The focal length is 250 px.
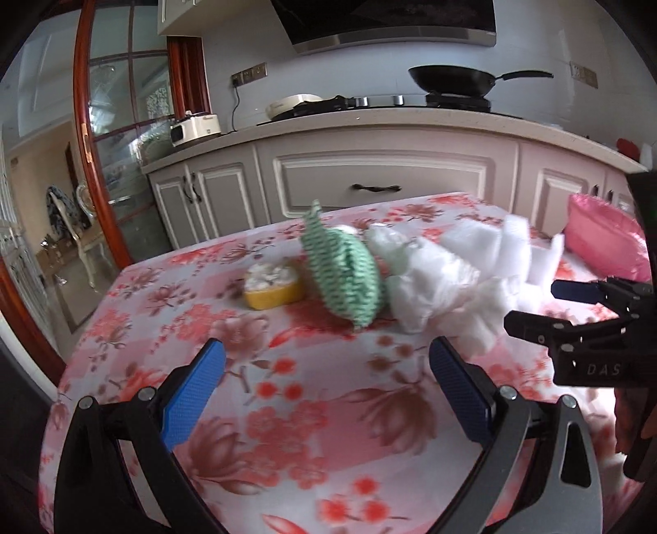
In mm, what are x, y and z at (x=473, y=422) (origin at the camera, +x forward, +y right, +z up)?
(64, 49, -52)

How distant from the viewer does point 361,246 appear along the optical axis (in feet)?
0.793

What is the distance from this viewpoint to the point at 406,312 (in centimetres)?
20.1

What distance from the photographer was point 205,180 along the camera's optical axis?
863mm

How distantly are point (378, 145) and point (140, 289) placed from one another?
23.66 inches

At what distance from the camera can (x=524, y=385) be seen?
0.141 m

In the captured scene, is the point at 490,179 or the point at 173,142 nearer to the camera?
the point at 490,179

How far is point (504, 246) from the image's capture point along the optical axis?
185 mm

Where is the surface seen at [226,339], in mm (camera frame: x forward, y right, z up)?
(231, -100, -68)

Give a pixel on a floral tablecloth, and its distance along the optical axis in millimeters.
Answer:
(288, 411), 163 millimeters

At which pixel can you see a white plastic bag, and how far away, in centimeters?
(427, 279), 19.1 centimeters

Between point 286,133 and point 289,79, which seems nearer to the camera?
point 286,133

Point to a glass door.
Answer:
(123, 136)

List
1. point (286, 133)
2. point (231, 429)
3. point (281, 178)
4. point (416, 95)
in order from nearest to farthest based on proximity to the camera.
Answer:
point (231, 429) < point (286, 133) < point (281, 178) < point (416, 95)

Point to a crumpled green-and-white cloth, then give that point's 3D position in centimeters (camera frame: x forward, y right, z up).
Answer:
[343,273], at (21.1, 1.3, -0.3)

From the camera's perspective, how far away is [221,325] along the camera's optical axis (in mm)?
249

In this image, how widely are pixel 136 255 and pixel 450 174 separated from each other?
1569 mm

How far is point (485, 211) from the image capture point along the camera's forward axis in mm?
426

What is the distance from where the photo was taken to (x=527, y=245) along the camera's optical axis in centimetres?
18.1

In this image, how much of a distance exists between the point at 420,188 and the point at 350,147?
20.9 centimetres

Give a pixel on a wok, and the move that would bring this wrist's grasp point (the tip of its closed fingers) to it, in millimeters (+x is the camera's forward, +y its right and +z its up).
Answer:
[452,80], offset (393, 370, 596)

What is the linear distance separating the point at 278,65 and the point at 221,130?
0.576 metres

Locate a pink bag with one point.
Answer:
[604, 238]
